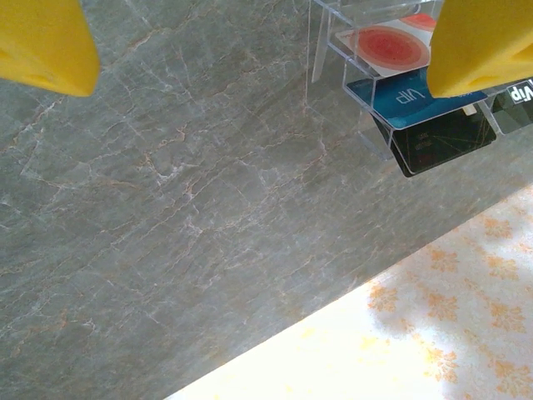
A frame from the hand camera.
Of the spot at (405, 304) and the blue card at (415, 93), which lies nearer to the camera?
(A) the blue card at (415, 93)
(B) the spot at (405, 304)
(A) the blue card at (415, 93)
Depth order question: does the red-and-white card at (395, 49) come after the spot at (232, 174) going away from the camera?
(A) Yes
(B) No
(B) No
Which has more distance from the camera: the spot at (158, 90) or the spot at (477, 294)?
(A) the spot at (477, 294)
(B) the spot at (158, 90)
(A) the spot at (477, 294)
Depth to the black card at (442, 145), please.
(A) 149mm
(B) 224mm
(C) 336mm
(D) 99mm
(B) 224mm
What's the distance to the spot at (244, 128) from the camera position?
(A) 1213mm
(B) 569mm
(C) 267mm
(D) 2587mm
(C) 267mm
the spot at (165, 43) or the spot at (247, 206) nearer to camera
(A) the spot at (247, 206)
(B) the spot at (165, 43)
(B) the spot at (165, 43)
